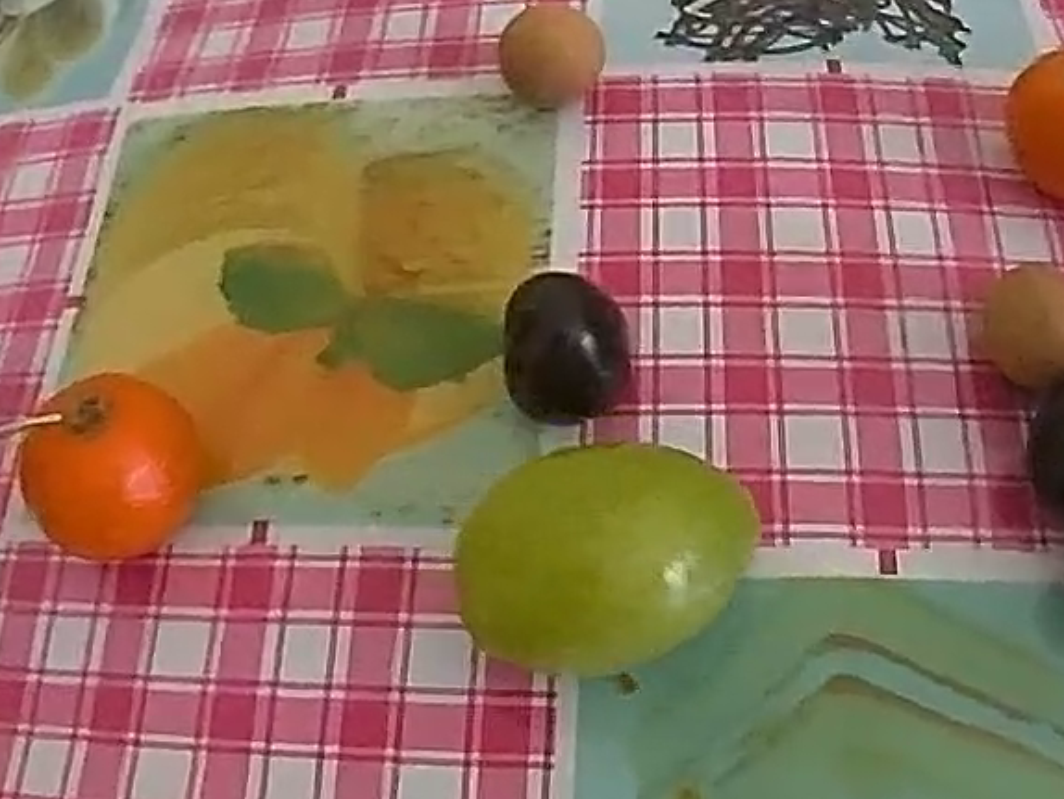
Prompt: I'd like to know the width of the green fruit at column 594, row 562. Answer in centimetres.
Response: approximately 5.1 centimetres

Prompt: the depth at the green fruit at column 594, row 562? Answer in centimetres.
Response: approximately 18.6 centimetres

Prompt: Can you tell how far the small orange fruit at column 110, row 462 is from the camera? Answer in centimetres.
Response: approximately 20.7 centimetres

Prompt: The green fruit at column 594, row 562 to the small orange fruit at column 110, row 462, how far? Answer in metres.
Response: approximately 0.095 metres

